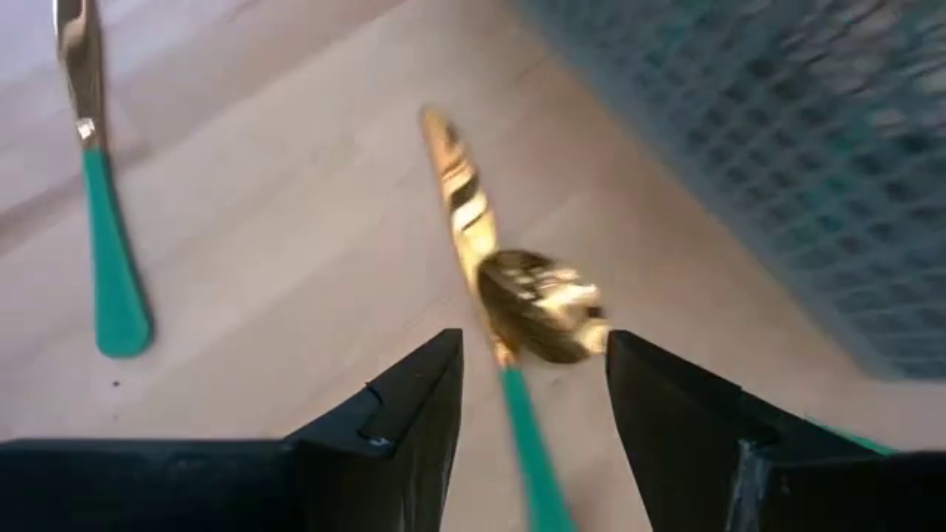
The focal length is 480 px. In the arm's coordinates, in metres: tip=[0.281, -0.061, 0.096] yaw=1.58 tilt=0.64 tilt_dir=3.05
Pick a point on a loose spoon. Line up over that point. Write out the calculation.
Loose spoon: at (535, 308)
Spot straight below the gripper: (485, 382)
Gap right in the picture ≈ 0.020 m
Gap up in the picture ≈ 0.030 m
Picture right, in the arm's axes = (cos(yaw), sin(yaw)) = (cos(1.58), sin(1.58)) = (-0.009, 1.000)
Picture up, in the arm's axes = (-sin(yaw), cos(yaw)) = (-1.000, -0.009)
Move = gap right × picture right + gap up × picture up = 0.020 × (-0.009, 1.000) + 0.030 × (-1.000, -0.009) = (-0.030, 0.020) m
New position = tip + move = (0.281, -0.061) + (-0.030, 0.020) = (0.251, -0.041) m
Distance to move = √((-0.030)² + 0.020²) = 0.036 m
Already lined up (within 0.02 m)? 0.036 ≥ 0.02, so no
